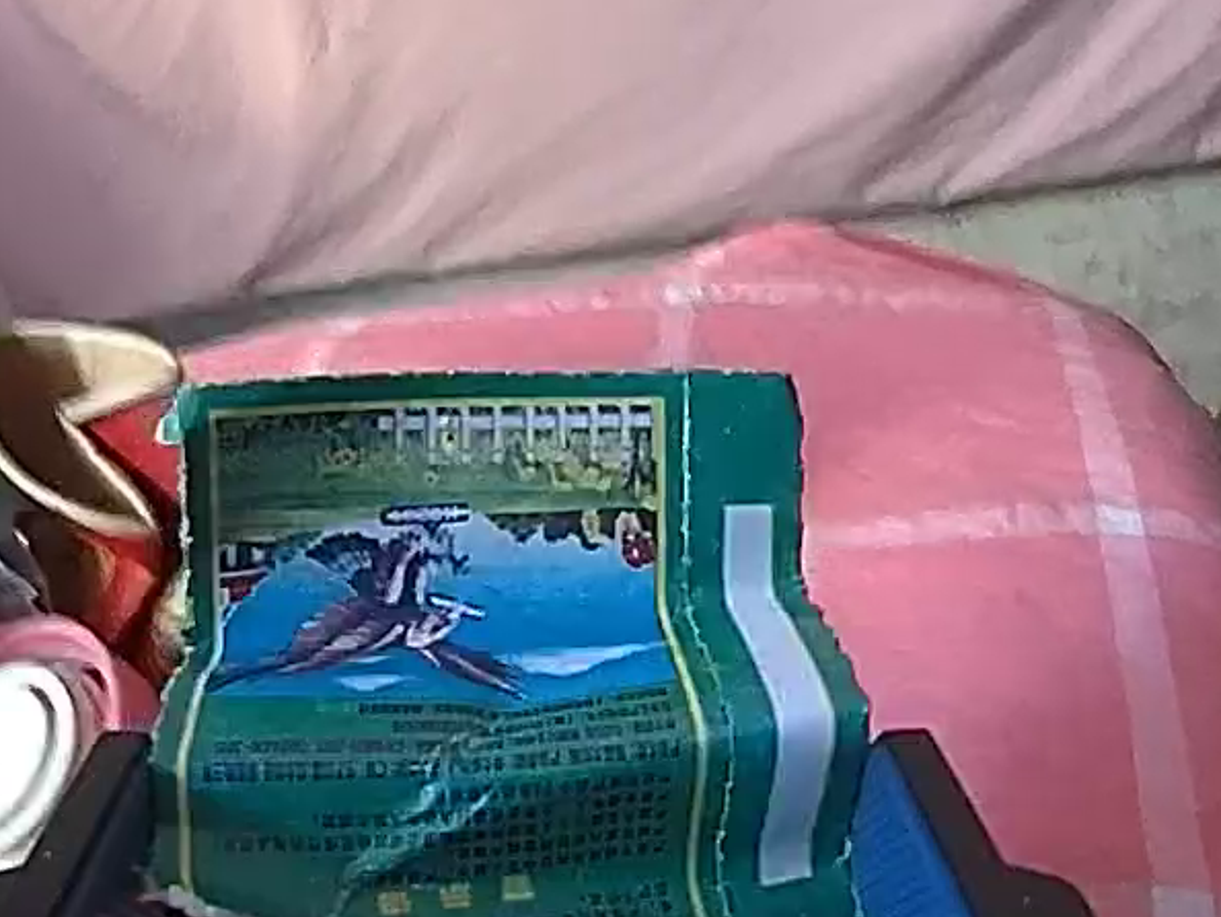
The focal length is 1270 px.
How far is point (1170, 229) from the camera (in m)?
1.054
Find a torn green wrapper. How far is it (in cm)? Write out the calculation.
Location: (504, 698)
Endpoints: (165, 688), (856, 688)
Apparent span = 856 − 165 = 691 px
Physical span ≈ 6.4 cm
Distance from the camera = focal length × physical span / apparent span = 1270 × 6.4 / 691 = 11.8 cm
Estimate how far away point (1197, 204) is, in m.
1.033
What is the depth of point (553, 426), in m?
0.126
